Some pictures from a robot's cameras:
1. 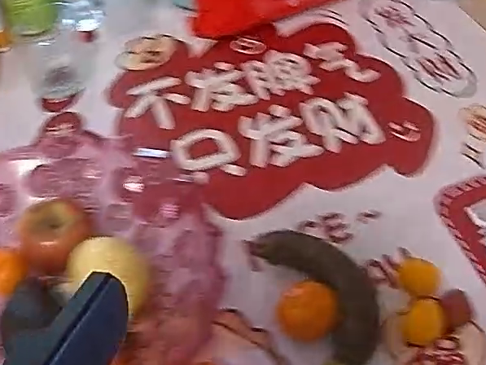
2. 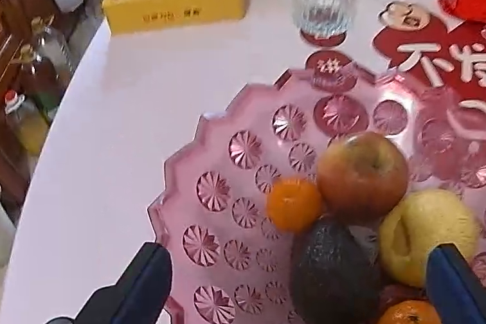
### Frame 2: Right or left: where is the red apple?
right

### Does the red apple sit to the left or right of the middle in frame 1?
left

